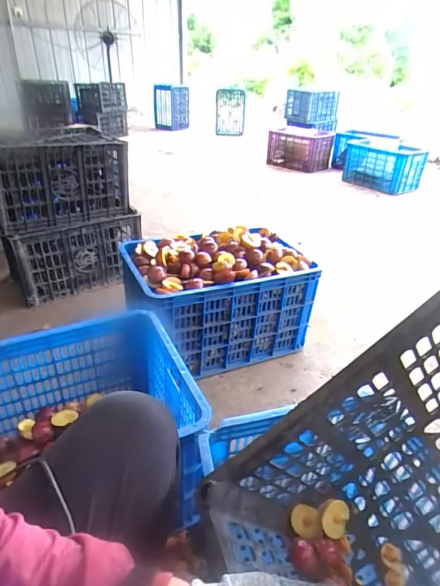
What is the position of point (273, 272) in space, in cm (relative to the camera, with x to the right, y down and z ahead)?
(14.8, -5.6, 108.2)

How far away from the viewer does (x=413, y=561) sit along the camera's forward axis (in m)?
0.558

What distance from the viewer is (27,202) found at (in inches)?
50.84

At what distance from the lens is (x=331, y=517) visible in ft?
2.000

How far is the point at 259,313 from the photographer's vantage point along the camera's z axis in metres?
1.020

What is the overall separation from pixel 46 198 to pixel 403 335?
1185mm

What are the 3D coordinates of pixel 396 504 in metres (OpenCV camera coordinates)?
(0.278, 0.333, 0.612)

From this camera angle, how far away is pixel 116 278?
1554 mm

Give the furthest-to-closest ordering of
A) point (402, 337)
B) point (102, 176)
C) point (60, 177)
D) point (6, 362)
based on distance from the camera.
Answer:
point (102, 176), point (60, 177), point (6, 362), point (402, 337)

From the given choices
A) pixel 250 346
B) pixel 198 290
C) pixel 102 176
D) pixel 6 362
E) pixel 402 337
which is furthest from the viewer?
pixel 102 176

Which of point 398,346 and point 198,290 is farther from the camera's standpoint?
point 198,290

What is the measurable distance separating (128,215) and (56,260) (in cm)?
30.8

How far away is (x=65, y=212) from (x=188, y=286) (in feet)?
2.020

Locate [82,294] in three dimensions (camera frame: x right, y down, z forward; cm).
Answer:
(-53.1, 0.6, 150.0)

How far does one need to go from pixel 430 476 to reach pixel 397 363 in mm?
233

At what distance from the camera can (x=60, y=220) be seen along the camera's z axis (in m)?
1.359

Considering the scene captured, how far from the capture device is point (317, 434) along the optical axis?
0.528 meters

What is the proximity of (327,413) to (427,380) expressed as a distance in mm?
176

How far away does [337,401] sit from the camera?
50.6cm

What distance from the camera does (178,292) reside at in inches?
38.54

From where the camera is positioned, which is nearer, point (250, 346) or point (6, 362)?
point (6, 362)

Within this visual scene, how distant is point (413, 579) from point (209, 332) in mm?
649

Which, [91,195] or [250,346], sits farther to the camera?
[91,195]
